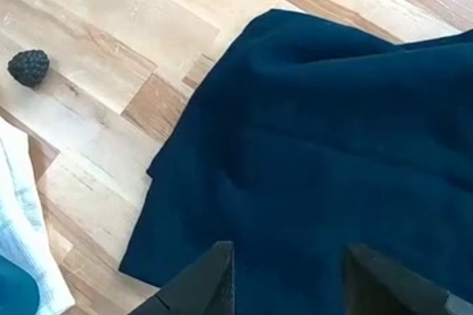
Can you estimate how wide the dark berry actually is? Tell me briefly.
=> 1.0 in wide.
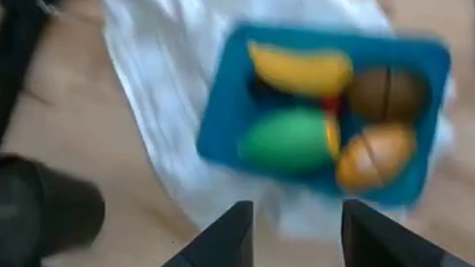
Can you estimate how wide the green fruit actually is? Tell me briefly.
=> 2.1 in wide.
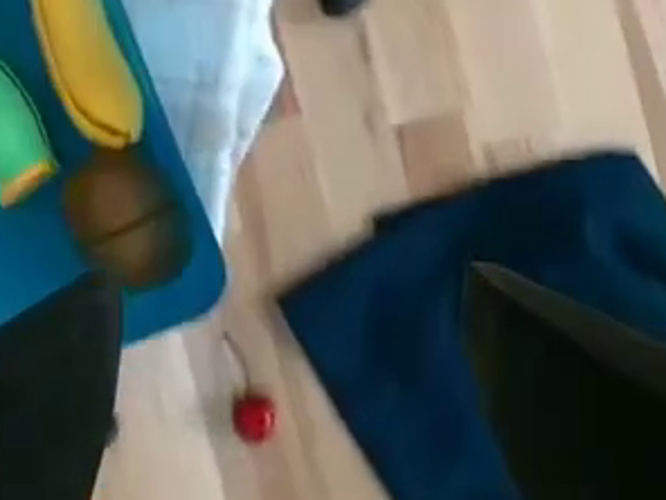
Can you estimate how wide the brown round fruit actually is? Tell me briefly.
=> 1.8 in wide.
